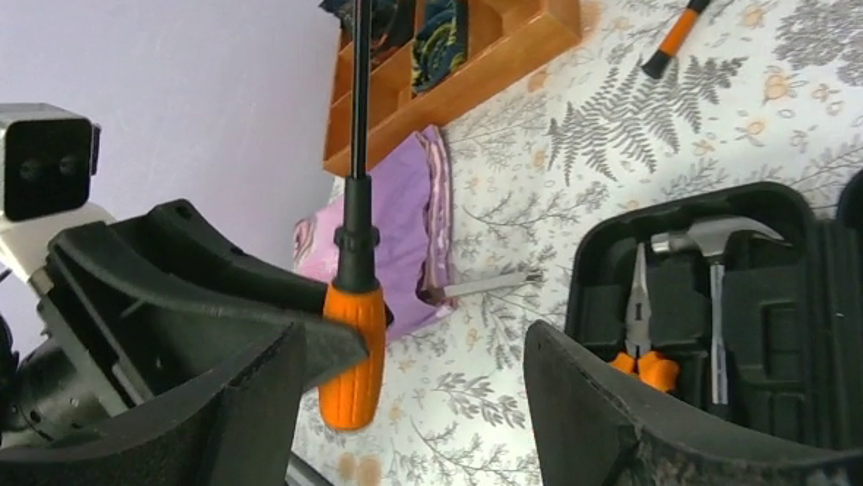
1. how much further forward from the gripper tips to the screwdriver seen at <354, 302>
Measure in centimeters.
4.1 cm
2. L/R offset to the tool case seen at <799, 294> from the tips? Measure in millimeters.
Right by 188 mm
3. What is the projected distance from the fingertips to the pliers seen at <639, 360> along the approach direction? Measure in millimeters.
91 mm
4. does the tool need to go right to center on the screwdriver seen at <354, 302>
No
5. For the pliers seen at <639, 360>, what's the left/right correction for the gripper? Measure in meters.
Right by 0.132 m
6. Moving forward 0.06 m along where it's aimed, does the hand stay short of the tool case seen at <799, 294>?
Yes
